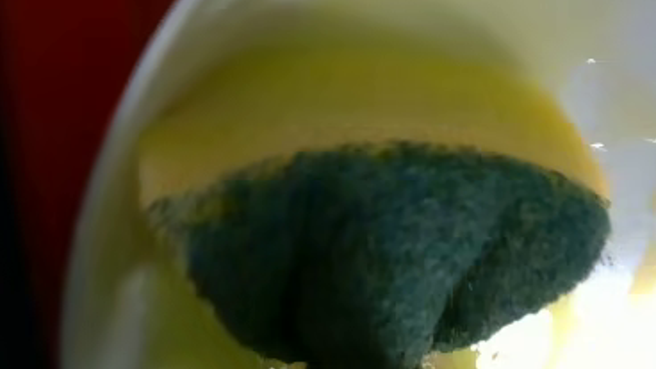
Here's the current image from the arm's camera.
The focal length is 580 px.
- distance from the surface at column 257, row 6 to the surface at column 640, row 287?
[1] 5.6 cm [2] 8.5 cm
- [2]
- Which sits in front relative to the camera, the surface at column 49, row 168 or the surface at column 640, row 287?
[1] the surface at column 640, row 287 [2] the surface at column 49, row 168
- [2]
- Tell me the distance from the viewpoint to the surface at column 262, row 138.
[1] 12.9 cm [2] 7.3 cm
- [2]
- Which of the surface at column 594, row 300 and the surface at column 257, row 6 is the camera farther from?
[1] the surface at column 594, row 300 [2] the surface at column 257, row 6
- [1]
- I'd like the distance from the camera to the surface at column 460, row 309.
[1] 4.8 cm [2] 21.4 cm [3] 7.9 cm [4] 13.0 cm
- [3]
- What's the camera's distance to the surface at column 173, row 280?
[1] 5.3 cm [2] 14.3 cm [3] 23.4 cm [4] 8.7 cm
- [4]
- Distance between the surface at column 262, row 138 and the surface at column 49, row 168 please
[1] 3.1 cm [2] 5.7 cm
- [1]
